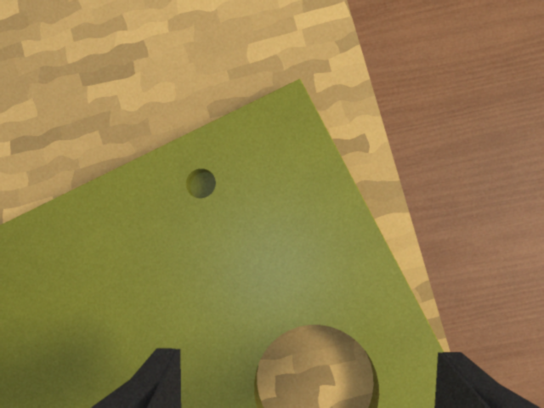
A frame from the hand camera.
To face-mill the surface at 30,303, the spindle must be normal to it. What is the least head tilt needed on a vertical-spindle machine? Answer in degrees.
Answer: 0
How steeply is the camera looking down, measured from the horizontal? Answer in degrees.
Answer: 82
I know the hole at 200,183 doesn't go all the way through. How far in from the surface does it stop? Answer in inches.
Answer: 0.3
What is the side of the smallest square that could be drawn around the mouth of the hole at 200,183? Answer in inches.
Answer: 0.5
